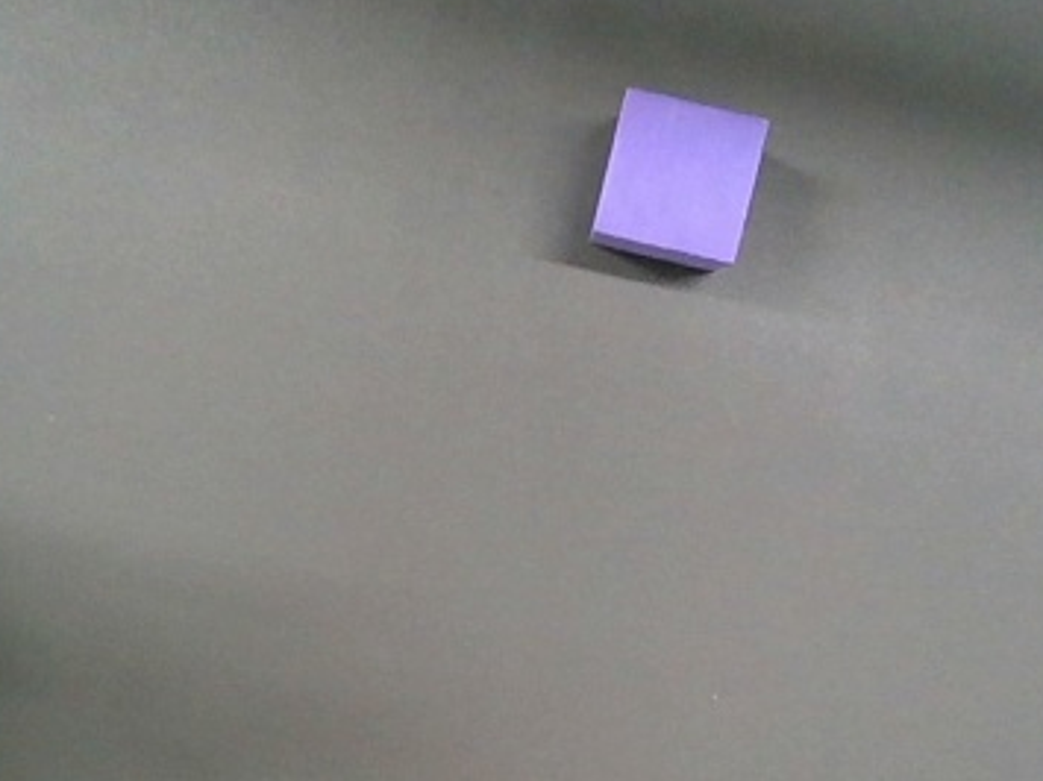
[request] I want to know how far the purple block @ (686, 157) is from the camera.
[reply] 48.2 cm.
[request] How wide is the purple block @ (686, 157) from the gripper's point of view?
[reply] 6.1 cm.
